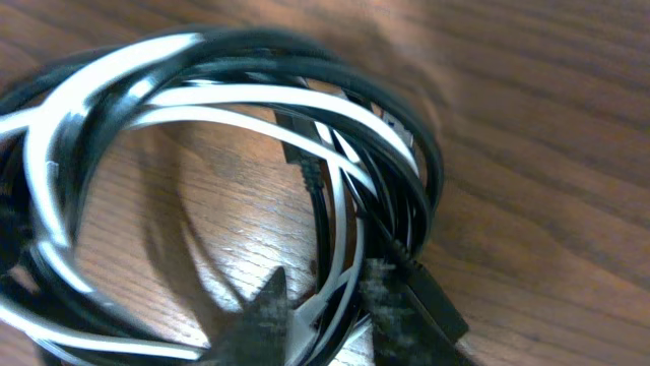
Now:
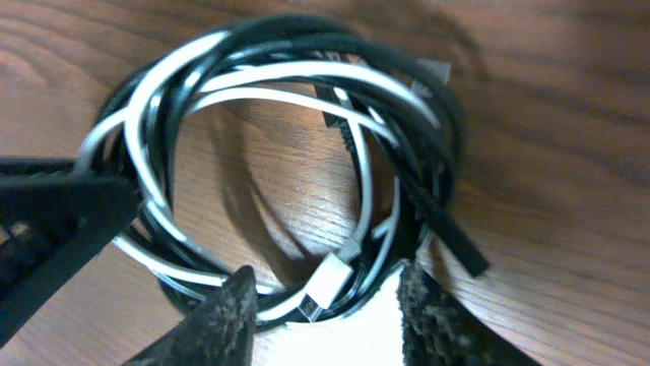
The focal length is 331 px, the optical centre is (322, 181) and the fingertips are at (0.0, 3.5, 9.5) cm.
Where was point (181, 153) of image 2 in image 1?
[96, 176]
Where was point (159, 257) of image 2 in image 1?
[44, 318]
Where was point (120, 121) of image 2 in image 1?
[22, 125]
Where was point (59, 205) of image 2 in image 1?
out of view
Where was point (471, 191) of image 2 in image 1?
[431, 246]
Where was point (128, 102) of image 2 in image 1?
[40, 101]
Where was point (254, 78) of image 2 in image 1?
[226, 99]
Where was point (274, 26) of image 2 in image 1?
[259, 41]
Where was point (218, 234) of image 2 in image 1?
[131, 281]
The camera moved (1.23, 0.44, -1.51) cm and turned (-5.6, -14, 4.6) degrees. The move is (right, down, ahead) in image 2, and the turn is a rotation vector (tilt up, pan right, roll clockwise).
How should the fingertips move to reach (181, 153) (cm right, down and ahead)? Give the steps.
Same point in image 1: (96, 176)
Lens distortion: small, but the point shifts too little to triangulate reliably
Depth by eye ≈ 16.7 cm
Right of the camera = (x - centre x) * depth / focal length = (181 - 322) * 16.7 / 331 = -7.1 cm
Down from the camera = (y - centre y) * depth / focal length = (153 - 181) * 16.7 / 331 = -1.4 cm
Offset = (right, down, depth) - fingertips = (-7.1, -1.4, 16.7) - (0.0, 3.5, 9.5) = (-7.1, -4.9, 7.2) cm
Between the fingers? no
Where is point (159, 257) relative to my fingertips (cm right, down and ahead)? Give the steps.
Same point in image 1: (44, 318)
Lens distortion: small
With the camera's turn undone = (44, 318) rotated by (5.6, 14, -4.6) degrees = (175, 280)
Parallax in y = 280 - 257 = 23 px
Pixels from centre = 280 - 181 = 99 px
Depth = (focal length * move down - pixels from centre * move ahead) / parallax = (331 * 0.44 - 99 * (-1.51)) / 23 = (145.64 - (-149.49)) / 23 = 295.13 / 23 = 12.8 cm
Right of the camera = (x - centre x) * depth / focal length = (159 - 322) * 12.8 / 331 = -6.3 cm
Down from the camera = (y - centre y) * depth / focal length = (257 - 181) * 12.8 / 331 = 2.9 cm
Offset = (right, down, depth) - fingertips = (-6.3, 2.9, 12.8) - (0.0, 3.5, 9.5) = (-6.3, -0.6, 3.3) cm
Between the fingers? no
